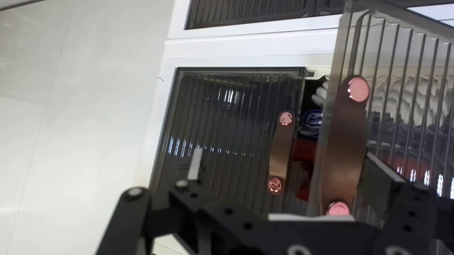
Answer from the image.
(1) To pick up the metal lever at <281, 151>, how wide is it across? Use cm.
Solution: 2.2cm
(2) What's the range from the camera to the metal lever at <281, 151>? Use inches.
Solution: 11.1in
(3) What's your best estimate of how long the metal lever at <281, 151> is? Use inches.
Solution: 3.6in
